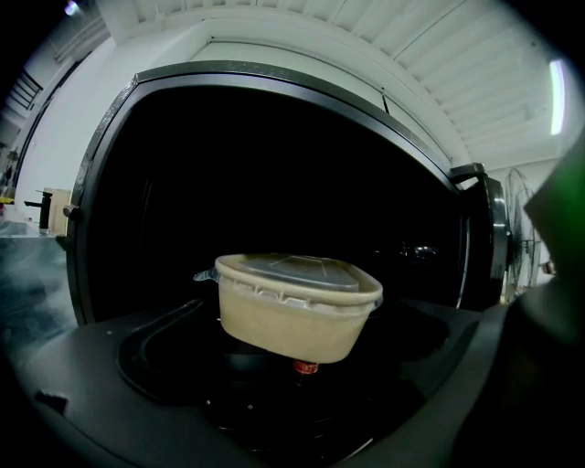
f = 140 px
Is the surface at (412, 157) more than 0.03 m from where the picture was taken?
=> yes
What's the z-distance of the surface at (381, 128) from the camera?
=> The surface at (381, 128) sits about 3 in away.
